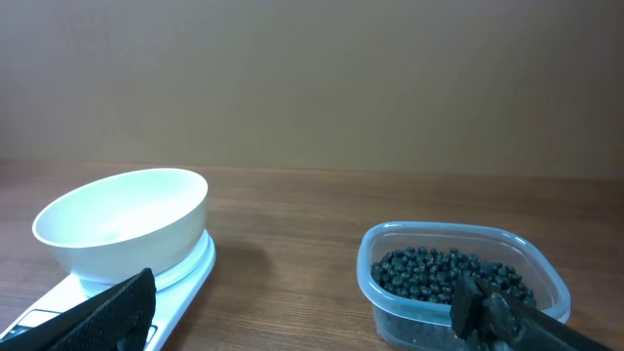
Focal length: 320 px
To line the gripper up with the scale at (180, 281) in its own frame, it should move 0.137 m to the left and 0.170 m down.
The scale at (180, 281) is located 0.285 m from the end effector's fingertips.
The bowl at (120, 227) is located 0.380 m from the end effector's fingertips.
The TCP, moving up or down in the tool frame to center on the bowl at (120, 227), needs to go 0.151 m down.
